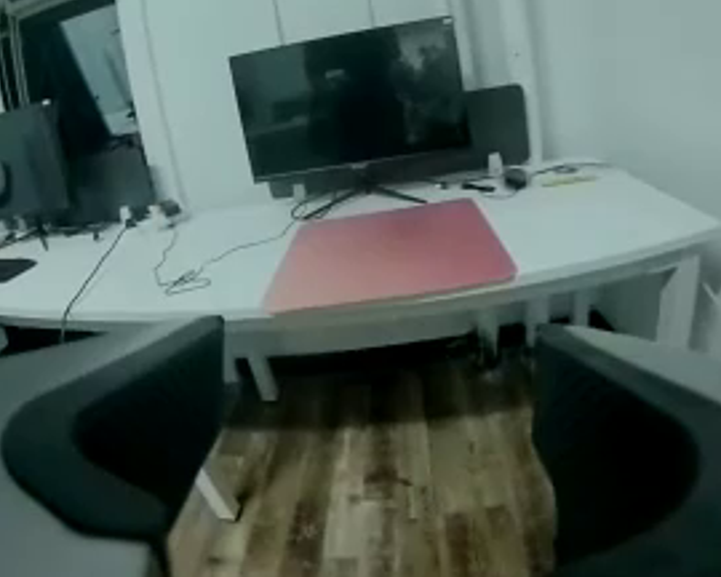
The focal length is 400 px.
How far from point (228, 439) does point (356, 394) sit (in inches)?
19.45

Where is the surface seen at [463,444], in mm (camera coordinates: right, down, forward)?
(317, 510, 1329)

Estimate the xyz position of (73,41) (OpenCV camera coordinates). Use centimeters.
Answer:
(-128.7, -95.3, 131.4)

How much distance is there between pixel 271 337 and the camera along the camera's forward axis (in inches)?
66.30

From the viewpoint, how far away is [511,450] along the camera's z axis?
1.268 meters

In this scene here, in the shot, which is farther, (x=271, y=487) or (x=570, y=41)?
(x=271, y=487)

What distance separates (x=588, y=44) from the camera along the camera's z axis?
95.6 centimetres

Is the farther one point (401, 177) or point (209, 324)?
point (401, 177)

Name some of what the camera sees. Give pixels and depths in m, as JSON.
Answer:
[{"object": "mat", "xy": [396, 255], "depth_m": 0.809}]

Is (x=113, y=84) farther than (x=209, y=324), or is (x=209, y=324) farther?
(x=113, y=84)

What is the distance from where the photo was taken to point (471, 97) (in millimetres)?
1027

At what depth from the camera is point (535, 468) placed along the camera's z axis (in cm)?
118.9

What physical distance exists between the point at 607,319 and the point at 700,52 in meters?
1.065

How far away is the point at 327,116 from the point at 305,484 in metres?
1.114

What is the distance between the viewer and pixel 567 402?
0.080m

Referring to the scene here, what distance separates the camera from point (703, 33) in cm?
53.5

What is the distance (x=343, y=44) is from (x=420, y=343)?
1191 millimetres

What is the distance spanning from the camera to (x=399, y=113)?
97.6 cm
